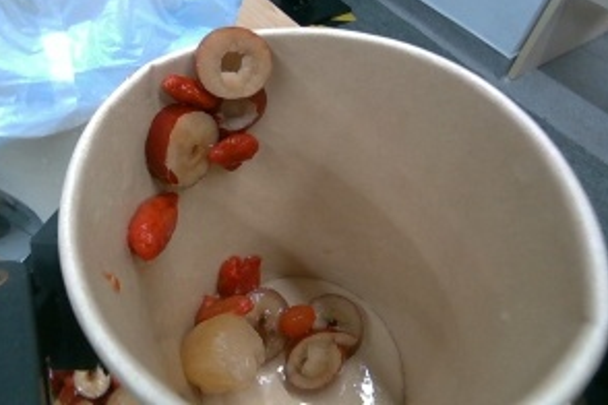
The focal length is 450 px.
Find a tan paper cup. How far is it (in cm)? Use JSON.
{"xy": [404, 203], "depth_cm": 11.5}
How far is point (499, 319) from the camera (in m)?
0.082
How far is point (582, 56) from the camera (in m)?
1.571
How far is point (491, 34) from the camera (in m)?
1.471
